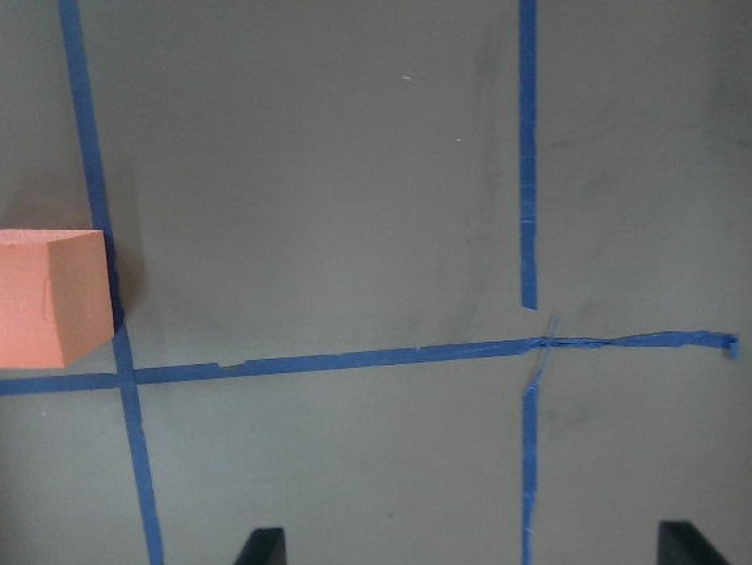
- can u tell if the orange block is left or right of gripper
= left
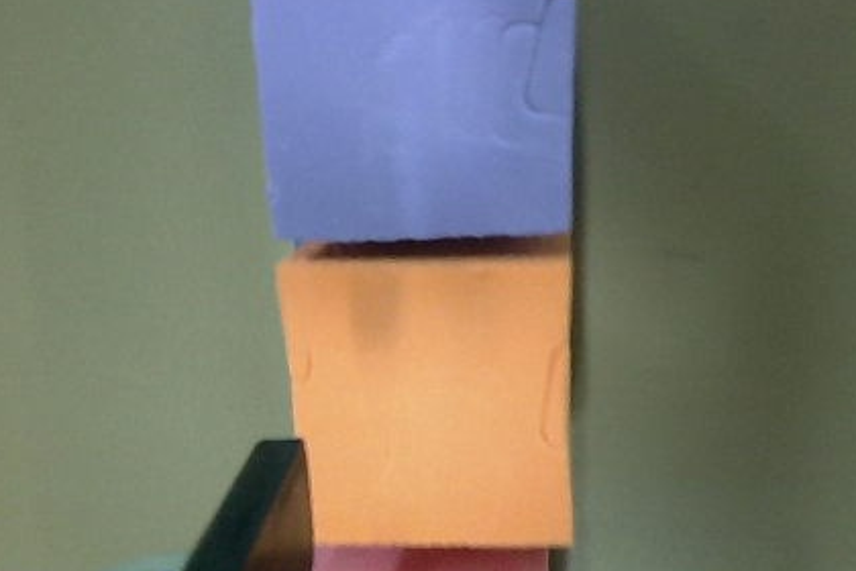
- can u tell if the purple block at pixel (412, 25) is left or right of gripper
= left
